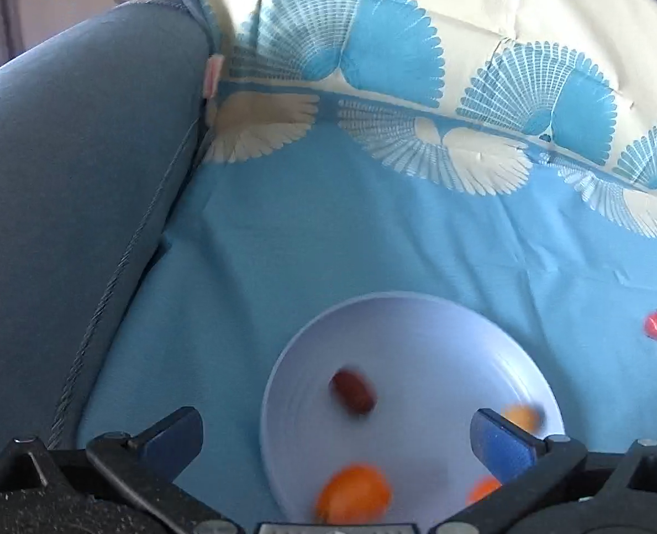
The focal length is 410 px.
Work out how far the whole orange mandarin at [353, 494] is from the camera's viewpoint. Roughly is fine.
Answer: The depth is 0.19 metres.
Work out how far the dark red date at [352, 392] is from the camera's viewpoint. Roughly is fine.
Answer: The depth is 0.25 metres.
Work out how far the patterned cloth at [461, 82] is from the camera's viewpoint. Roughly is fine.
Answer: The depth is 0.48 metres.
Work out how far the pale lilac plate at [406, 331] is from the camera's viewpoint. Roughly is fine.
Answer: The depth is 0.29 metres.
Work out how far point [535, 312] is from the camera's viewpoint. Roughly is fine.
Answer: The depth is 0.34 metres.
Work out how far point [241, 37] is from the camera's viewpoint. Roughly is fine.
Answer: The depth is 0.44 metres.
